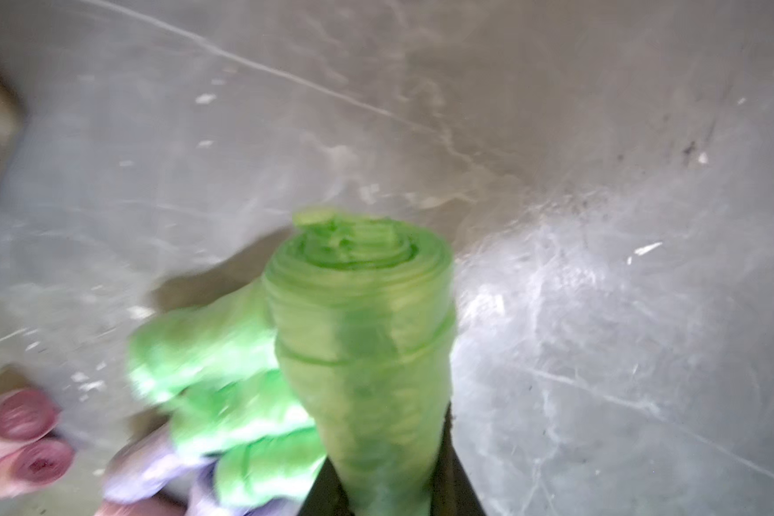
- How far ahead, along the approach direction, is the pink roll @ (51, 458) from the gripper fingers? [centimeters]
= 9.5
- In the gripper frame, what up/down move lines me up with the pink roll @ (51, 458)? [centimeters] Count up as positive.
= -16.4
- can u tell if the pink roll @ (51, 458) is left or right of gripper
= left
